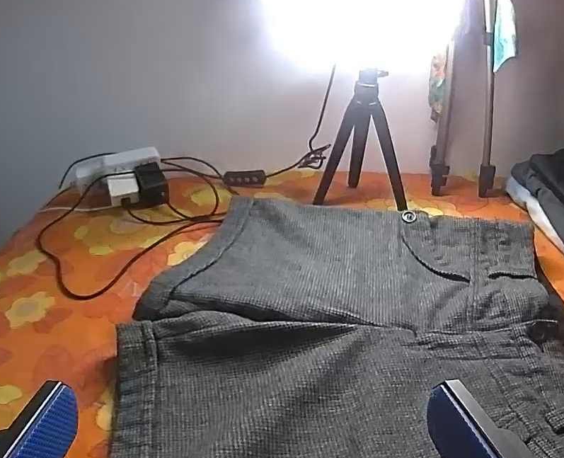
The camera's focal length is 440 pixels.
Input: How far does the camera sit from the point at (x=349, y=212)? Answer in a sentence.
Output: The distance between the lens and the point at (x=349, y=212) is 0.523 m.
Input: which is deeper the point at (x=381, y=253) or the point at (x=100, y=231)
Answer in a sentence.
Output: From the camera's viewpoint, the farther of the point at (x=381, y=253) and the point at (x=100, y=231) is the point at (x=100, y=231).
Input: closest to cam between the point at (x=138, y=66) and the point at (x=95, y=284)? Answer in a sentence.
Output: Of the point at (x=138, y=66) and the point at (x=95, y=284), the shallower in depth is the point at (x=95, y=284).
Input: For my depth test, please say which of the point at (x=279, y=61) and the point at (x=362, y=9) is the farther object. Answer in a sentence.
Output: Of the point at (x=279, y=61) and the point at (x=362, y=9), the camera is farther from the point at (x=279, y=61).
Input: What's the length of the vector from the point at (x=349, y=212) to the point at (x=138, y=66)? Answer in a sentence.
Output: distance from the point at (x=349, y=212) to the point at (x=138, y=66) is roughly 0.415 m
